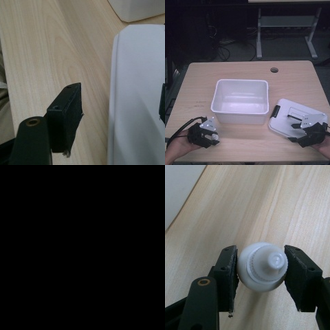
- camera depth of the lid at (147, 68): 13.4 cm
- camera range to the surface at (75, 98): 8.6 cm
- farther object (the surface at (69, 14) | the surface at (106, 142)): the surface at (69, 14)
- the lid at (147, 68) distance from the surface at (69, 14): 14.5 cm
